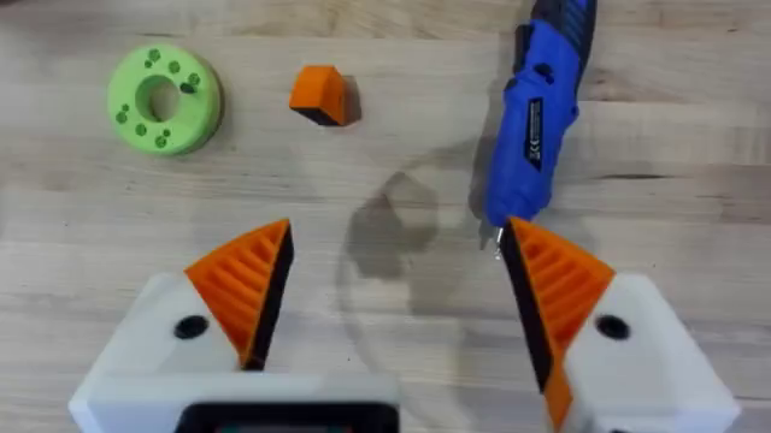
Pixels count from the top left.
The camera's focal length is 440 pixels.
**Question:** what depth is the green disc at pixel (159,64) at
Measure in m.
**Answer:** The depth is 0.350 m.

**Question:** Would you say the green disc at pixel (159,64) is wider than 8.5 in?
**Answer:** no

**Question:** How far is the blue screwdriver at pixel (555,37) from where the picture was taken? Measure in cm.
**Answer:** Its depth is about 30.8 cm.

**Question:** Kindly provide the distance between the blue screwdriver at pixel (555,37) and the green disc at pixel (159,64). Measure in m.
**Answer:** I get 0.302 m.

